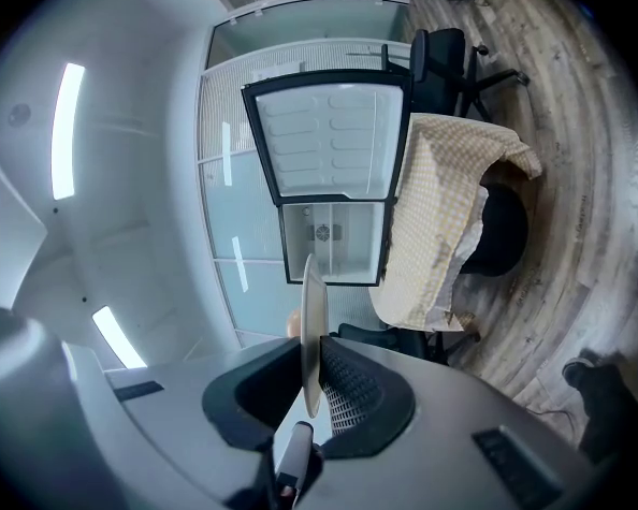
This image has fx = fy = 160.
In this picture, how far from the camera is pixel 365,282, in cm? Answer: 75.5 centimeters.
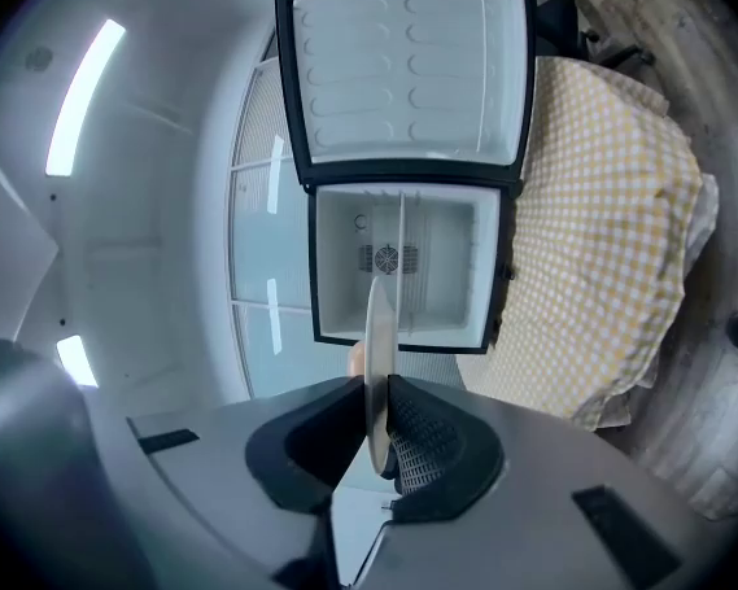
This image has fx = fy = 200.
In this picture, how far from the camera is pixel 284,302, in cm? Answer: 139.9 centimeters.
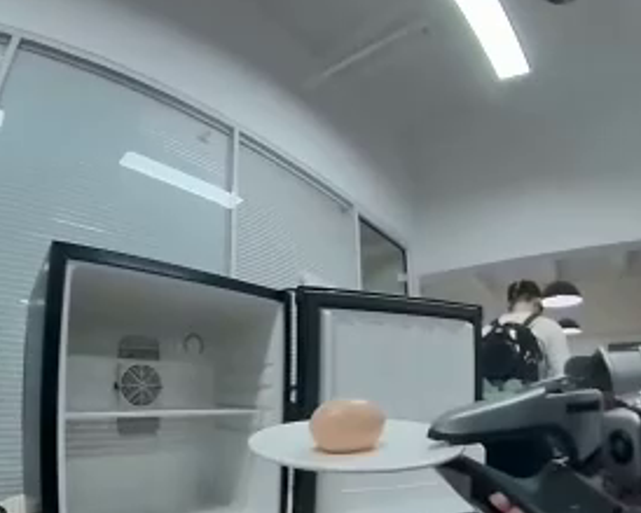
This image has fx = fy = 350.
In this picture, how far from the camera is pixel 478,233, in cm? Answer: 335.8 centimeters.
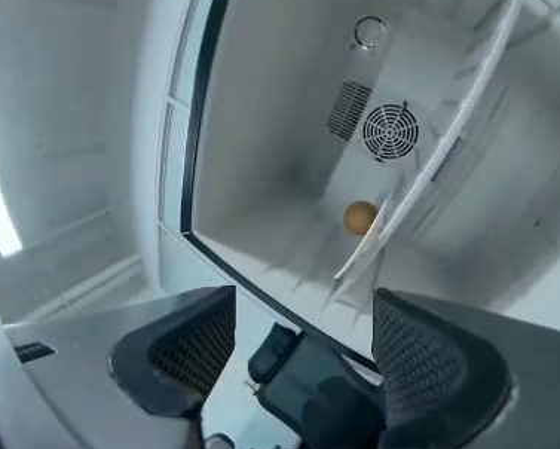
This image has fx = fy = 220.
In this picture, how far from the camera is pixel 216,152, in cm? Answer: 23.0 centimeters.
